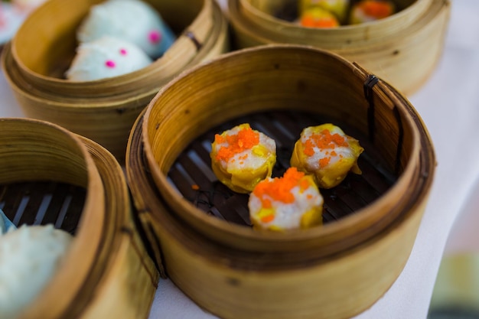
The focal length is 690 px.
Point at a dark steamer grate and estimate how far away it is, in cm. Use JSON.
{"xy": [285, 140], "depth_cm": 48.7}
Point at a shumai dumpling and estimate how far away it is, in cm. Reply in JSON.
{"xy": [286, 203], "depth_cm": 40.0}
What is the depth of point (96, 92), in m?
0.464
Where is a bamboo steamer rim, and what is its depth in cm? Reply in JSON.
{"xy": [273, 237], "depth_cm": 34.7}
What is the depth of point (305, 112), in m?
0.505
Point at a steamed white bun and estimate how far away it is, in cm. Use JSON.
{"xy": [105, 60], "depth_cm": 48.6}
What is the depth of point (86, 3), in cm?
56.8
